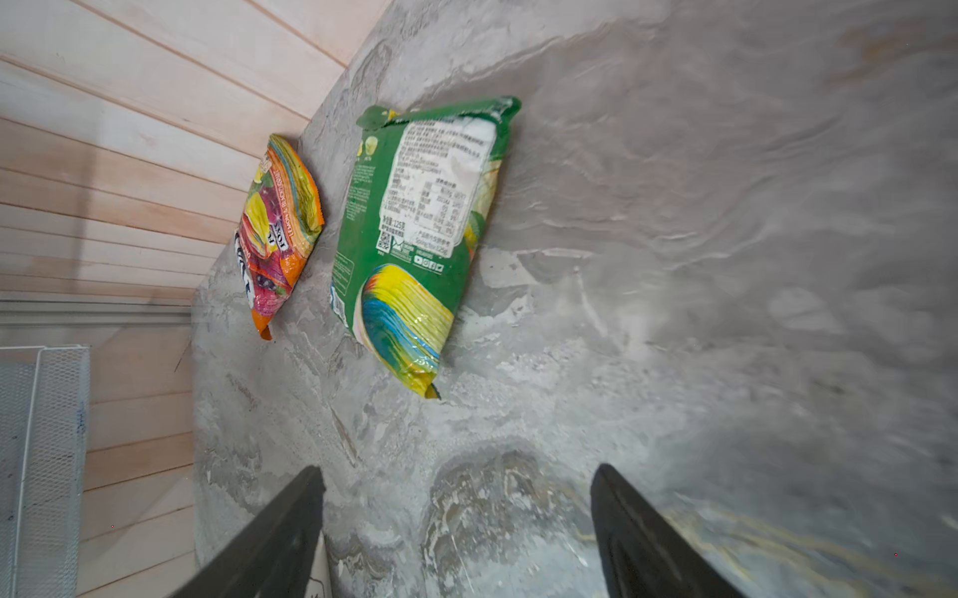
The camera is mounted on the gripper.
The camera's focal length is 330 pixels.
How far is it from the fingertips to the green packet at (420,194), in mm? 125 mm
